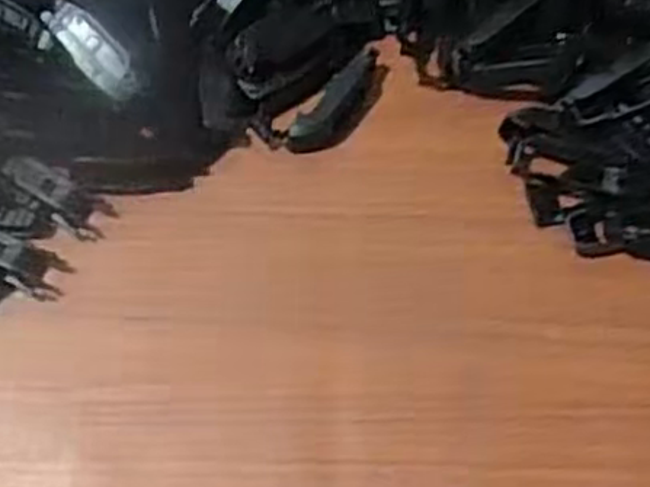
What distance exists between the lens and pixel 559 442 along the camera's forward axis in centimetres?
37.6

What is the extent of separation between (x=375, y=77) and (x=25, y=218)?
0.534 feet

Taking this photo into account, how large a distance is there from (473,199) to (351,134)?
0.058 meters

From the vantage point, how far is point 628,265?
0.405m

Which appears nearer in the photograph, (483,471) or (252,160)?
(483,471)

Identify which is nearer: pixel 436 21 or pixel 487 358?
pixel 487 358

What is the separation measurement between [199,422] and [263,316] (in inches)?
1.98

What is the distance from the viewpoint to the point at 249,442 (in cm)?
35.7

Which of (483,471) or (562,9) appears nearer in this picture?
(483,471)

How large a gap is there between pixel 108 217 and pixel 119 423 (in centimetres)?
8.6

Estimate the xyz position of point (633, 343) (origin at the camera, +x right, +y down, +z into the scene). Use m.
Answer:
(0.123, 0.041, 0.394)

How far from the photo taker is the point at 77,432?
1.143 ft

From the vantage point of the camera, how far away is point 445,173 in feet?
1.355

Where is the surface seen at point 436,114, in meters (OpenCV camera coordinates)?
(0.048, -0.056, 0.427)

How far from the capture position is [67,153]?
1.231 ft

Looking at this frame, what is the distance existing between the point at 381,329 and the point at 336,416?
0.133 feet

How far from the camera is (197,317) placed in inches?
14.82

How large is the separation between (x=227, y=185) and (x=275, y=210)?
2.3cm

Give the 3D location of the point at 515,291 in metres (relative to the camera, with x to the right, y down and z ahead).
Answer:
(0.077, 0.020, 0.397)

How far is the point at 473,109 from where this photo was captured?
16.89 inches

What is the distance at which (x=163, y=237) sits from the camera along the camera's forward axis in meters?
0.387
